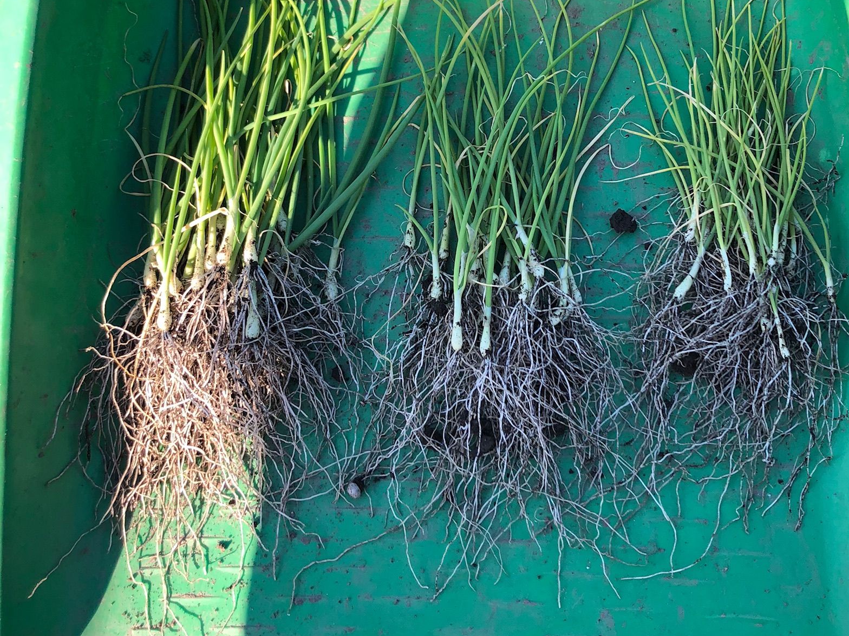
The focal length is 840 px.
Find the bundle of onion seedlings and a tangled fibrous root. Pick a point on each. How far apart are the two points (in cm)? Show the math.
Bundle of onion seedlings: at (236, 240), depth ≈ 47.8 cm
Tangled fibrous root: at (216, 402), depth ≈ 48.1 cm
Difference in the image plane ≈ 9.3 cm
Depth difference = 48.1 − 47.8 = 0.3 cm
Distance = √(difference in the image plane² + depth difference²) = √(9.3² + 0.3²) = 9.3 cm
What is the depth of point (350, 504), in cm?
51.1
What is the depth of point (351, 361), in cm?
51.3
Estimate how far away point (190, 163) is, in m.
0.50
